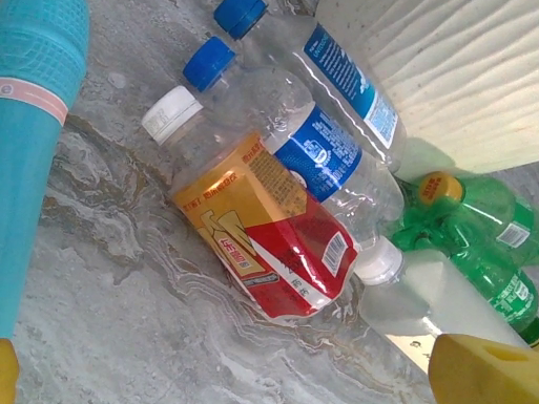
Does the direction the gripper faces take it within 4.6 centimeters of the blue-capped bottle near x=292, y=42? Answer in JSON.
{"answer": false}
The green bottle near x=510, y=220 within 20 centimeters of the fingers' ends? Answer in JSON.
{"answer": false}
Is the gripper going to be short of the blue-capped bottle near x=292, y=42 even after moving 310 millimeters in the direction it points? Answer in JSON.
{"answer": false}
